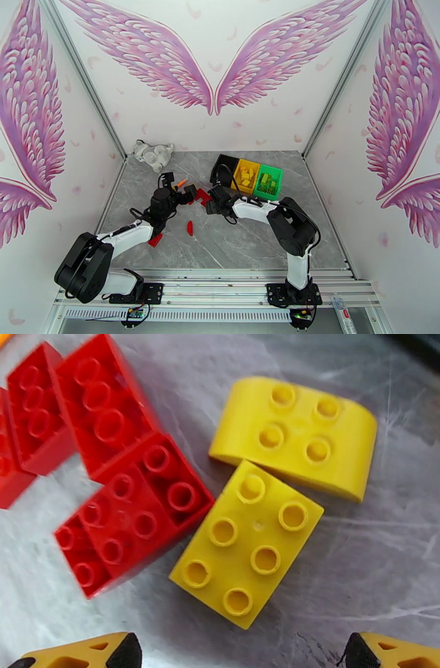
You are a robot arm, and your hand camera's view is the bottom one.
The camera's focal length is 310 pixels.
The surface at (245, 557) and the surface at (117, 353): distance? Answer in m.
Estimated: 0.095 m.
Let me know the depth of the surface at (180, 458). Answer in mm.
Close to 107 mm.
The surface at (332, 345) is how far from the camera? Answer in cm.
Looks like 12.2 cm.
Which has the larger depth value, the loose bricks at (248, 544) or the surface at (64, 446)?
The surface at (64, 446), I'd say.
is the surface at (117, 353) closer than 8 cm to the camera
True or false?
false
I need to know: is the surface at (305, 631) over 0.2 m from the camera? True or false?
false
